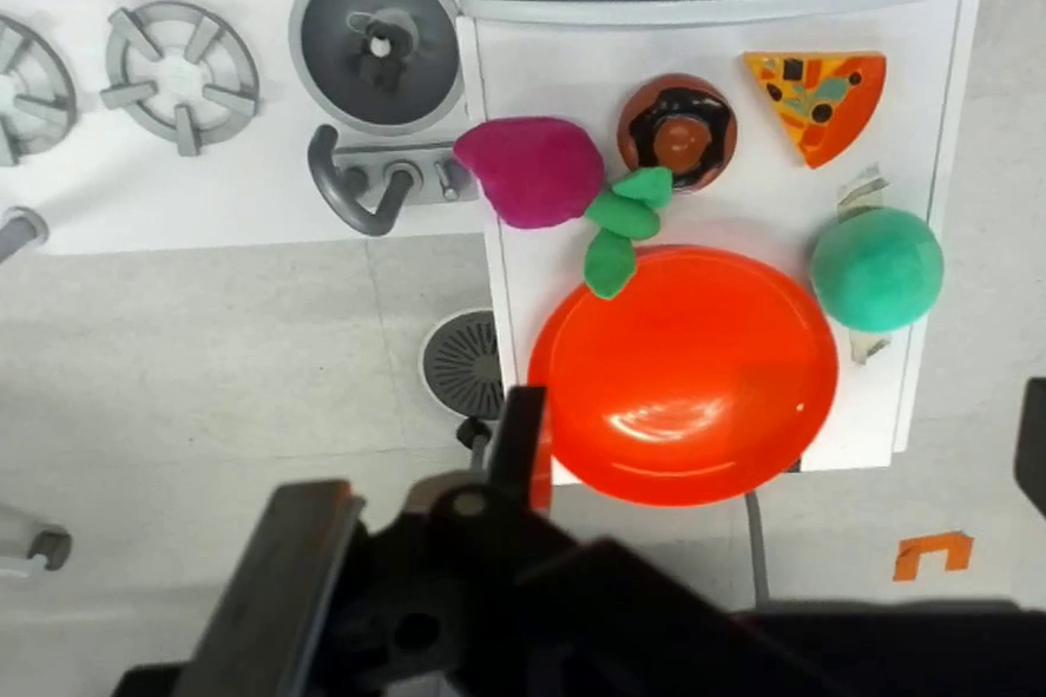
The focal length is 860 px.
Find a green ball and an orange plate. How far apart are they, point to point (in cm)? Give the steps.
Green ball: pixel (879, 270), depth ≈ 44.4 cm
Orange plate: pixel (685, 368), depth ≈ 53.0 cm
Difference across the image ≈ 10.9 cm
Depth difference = 53.0 − 44.4 = 8.6 cm
Distance = √(difference across the image² + depth difference²) = √(10.9² + 8.6²) = 13.9 cm
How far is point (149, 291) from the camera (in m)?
1.44
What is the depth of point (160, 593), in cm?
181.8
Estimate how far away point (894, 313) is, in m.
0.45
